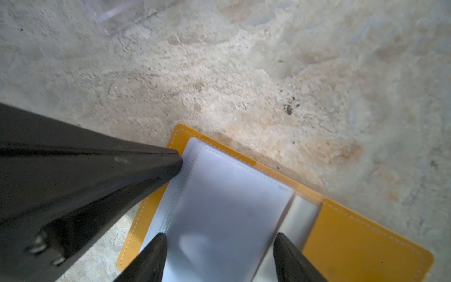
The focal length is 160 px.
Camera distance of the mustard-yellow booklet-style card holder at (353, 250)?
A) 0.094 m B) 0.801 m C) 0.192 m D) 0.392 m
-> A
Operator check: the mustard-yellow booklet-style card holder left or right of TCP?
A) left B) right
-> B
Vertical misalignment, gripper frame, to the mustard-yellow booklet-style card holder: how much and which way?
-> Down 0.003 m
